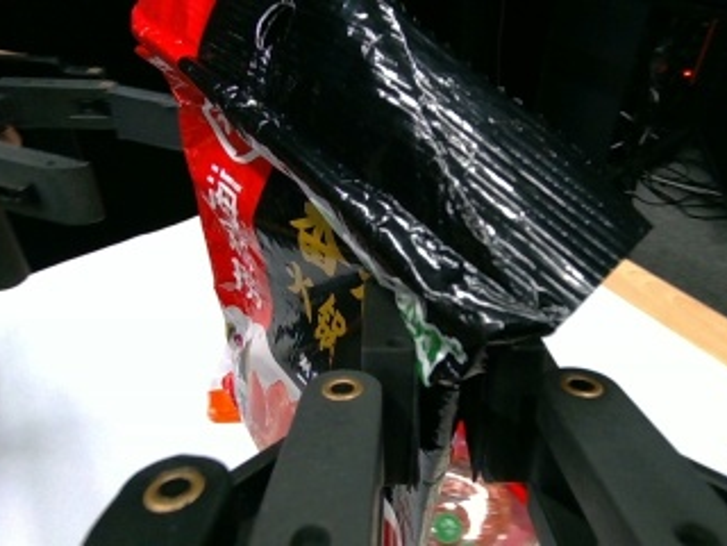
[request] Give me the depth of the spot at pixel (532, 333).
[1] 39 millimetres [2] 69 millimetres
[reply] 2
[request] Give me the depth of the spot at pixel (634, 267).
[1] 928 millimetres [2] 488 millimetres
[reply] 2
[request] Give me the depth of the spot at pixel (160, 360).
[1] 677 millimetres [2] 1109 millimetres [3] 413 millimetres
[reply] 3
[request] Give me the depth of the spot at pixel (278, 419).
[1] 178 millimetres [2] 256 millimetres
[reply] 1
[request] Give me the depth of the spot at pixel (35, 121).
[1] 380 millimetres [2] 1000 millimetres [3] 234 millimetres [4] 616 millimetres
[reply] 3
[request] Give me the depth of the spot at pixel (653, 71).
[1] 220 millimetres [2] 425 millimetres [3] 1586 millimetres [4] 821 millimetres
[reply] 3
